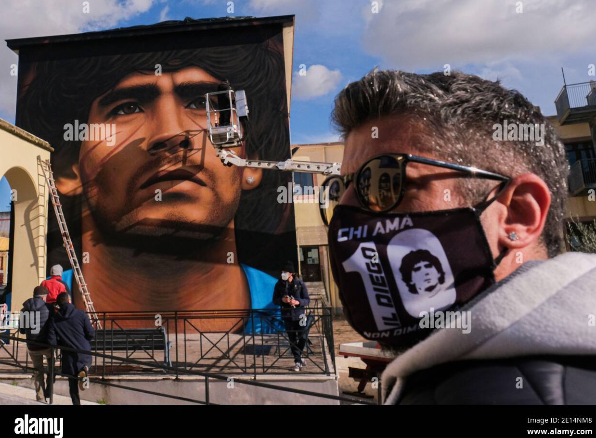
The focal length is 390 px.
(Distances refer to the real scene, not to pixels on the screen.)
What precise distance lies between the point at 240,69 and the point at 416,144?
42.9 feet

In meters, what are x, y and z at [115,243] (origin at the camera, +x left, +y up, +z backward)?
(5.88, -0.80, -12.51)

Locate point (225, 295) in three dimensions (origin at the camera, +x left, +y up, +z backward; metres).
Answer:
(2.25, -2.35, -11.92)

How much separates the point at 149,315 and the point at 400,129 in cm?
1187

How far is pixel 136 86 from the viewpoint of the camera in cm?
1321

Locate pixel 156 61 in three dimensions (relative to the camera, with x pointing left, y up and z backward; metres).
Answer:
(4.90, 5.47, -13.42)

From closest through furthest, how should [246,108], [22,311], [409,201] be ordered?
1. [409,201]
2. [22,311]
3. [246,108]

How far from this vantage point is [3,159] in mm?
10435

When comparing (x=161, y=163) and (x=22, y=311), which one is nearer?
(x=22, y=311)

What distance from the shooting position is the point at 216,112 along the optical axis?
1179 cm

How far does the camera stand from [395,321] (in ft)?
4.38

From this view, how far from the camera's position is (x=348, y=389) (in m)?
9.93

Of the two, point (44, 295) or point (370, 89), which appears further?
point (44, 295)

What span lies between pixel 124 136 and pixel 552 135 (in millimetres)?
13457

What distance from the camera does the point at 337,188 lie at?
185 cm

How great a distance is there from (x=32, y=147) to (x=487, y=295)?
46.4 ft

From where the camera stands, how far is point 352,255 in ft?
4.71

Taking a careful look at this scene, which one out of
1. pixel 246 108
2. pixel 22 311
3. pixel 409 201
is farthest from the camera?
pixel 246 108

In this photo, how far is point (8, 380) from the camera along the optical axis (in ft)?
26.1

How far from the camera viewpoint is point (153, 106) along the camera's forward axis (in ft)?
42.6

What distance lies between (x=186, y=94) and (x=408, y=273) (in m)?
13.2

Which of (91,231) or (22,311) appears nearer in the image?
(22,311)

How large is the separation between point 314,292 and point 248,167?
9.05 m
